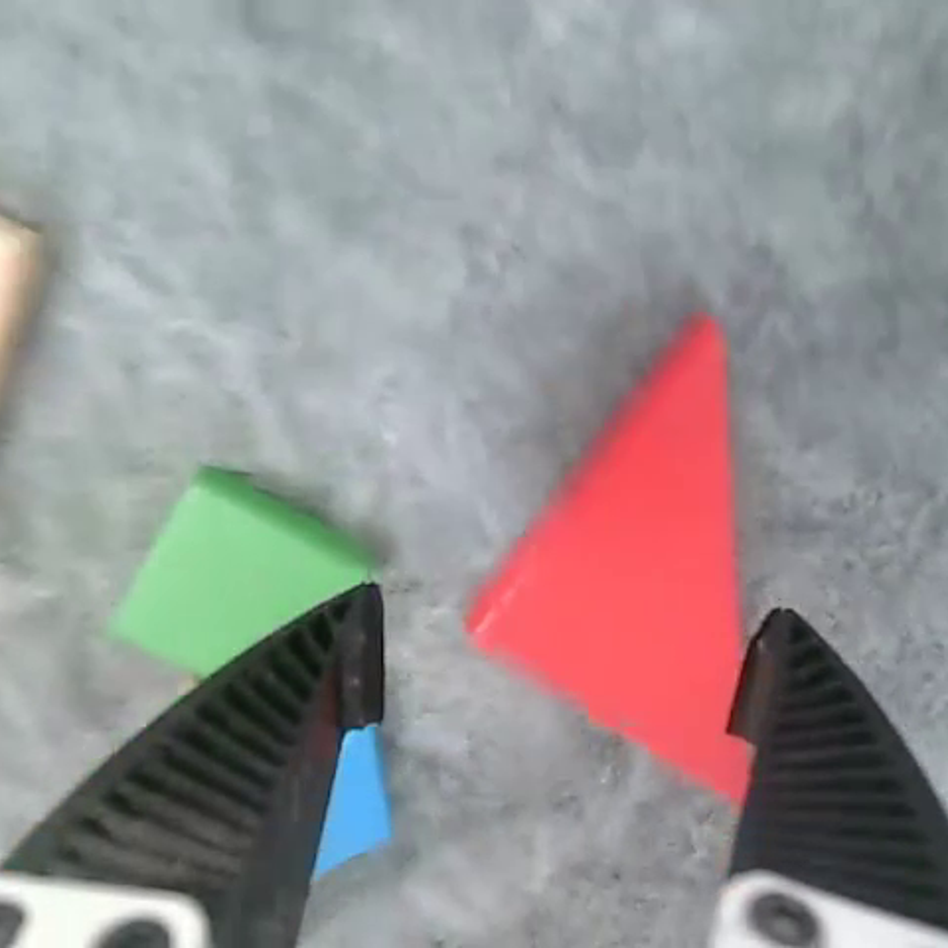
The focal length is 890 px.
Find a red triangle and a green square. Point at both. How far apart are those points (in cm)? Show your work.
Red triangle: pixel (613, 603), depth ≈ 15.7 cm
Green square: pixel (239, 563), depth ≈ 15.4 cm
Difference in the image plane ≈ 6.5 cm
Depth difference = 15.7 - 15.4 = 0.3 cm
Distance = √(difference in the image plane² + depth difference²) = √(6.5² + 0.3²) = 6.5 cm
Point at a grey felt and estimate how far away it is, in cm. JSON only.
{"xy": [376, 245], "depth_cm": 14.1}
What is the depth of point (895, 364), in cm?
14.9
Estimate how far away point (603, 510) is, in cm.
15.0
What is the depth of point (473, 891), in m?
0.19
